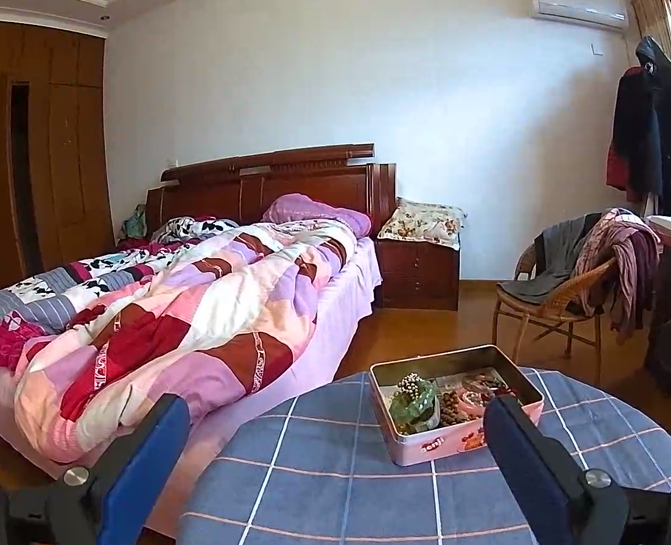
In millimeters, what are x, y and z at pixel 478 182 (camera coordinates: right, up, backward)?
(981, 629, -2407)

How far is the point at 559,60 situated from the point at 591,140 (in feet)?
2.055

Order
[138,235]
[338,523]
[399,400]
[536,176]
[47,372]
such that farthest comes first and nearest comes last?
1. [138,235]
2. [536,176]
3. [47,372]
4. [399,400]
5. [338,523]

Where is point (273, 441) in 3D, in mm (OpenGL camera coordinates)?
(-76, -204, -417)

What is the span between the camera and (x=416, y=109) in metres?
2.377

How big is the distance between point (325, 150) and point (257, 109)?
673 mm

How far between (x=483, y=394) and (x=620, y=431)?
20.2 cm

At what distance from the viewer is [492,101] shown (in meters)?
2.234

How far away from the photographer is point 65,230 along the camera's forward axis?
8.730 feet

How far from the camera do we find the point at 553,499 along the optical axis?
62 mm

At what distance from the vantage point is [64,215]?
263.8cm

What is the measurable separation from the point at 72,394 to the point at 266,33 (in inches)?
109.85

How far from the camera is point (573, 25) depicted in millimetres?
1896

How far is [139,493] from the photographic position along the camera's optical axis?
0.072m

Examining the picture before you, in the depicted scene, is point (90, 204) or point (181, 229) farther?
point (90, 204)

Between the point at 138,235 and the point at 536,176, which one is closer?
the point at 536,176

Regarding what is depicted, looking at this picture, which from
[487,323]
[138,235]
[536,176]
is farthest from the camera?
[138,235]

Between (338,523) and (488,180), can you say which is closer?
(338,523)

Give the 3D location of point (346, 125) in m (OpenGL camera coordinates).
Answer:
(0.075, 1.049, -2.524)

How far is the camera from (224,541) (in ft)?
0.889

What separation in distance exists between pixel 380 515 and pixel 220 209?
2.643 metres

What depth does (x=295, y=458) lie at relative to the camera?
1.285ft

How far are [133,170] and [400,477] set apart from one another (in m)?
3.550
